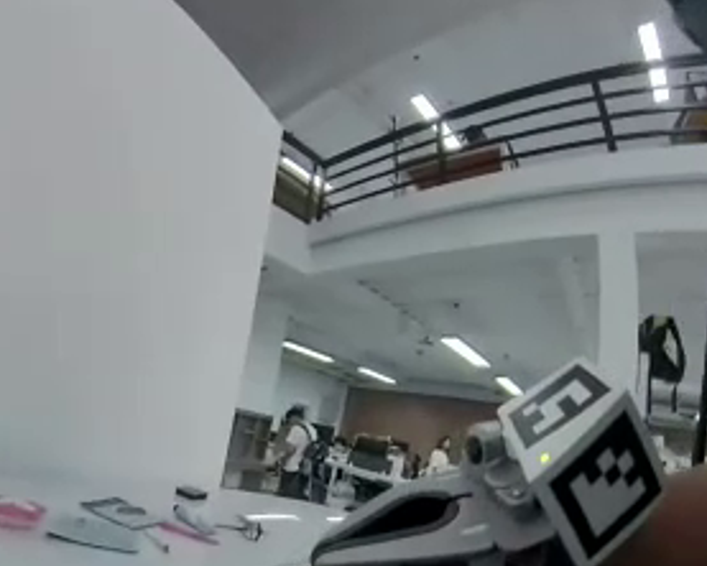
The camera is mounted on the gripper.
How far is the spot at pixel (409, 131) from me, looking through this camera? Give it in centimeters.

Its depth is about 383.9 cm.

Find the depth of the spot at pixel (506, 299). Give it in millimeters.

It's 4254 mm away.

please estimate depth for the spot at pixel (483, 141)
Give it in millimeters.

About 3479 mm from the camera.

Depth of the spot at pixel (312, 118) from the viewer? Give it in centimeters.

The spot at pixel (312, 118) sits about 591.7 cm away.

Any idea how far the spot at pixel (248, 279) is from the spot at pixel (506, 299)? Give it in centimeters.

That's roughly 355.5 cm.

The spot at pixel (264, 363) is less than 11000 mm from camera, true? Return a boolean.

True

